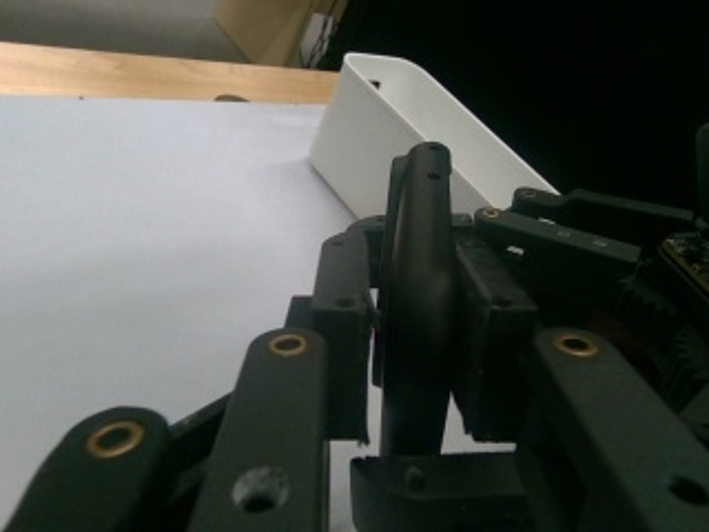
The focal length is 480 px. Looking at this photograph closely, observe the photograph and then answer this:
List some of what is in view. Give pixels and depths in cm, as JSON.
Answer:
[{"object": "case", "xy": [419, 322], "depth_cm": 8.2}]

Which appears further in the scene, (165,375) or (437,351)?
(165,375)

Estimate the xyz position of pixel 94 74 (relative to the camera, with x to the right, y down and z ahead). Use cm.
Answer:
(-22.1, -16.3, 40.5)

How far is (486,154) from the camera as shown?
15.87 inches

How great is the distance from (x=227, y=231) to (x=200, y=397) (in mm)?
122

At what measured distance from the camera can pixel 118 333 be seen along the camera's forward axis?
24.1 cm

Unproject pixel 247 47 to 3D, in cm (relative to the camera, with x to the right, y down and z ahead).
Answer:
(-41.7, -84.7, 185.8)

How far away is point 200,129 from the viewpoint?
0.382m

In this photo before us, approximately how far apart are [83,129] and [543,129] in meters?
0.902

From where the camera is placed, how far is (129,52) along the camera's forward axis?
164.8 cm

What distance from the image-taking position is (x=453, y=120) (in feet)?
1.362

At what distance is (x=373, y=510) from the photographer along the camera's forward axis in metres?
0.085

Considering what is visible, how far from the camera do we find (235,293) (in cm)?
29.0

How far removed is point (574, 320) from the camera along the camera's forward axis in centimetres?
14.7

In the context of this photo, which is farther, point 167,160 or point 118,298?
point 167,160

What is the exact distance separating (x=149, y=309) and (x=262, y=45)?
176.7 centimetres

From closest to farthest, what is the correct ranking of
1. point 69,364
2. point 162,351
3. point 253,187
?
1. point 69,364
2. point 162,351
3. point 253,187

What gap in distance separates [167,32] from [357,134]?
174.2cm
